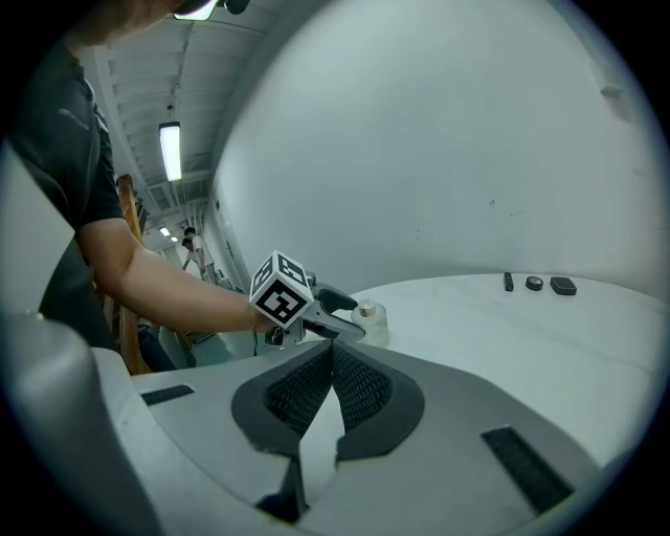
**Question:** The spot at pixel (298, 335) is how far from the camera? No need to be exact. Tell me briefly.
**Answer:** Close to 248 mm.

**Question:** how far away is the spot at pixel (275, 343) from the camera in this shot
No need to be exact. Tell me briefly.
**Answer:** Maybe 262 mm.

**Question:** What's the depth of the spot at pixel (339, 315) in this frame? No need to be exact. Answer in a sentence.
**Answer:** The camera is 438 mm from the spot at pixel (339, 315).

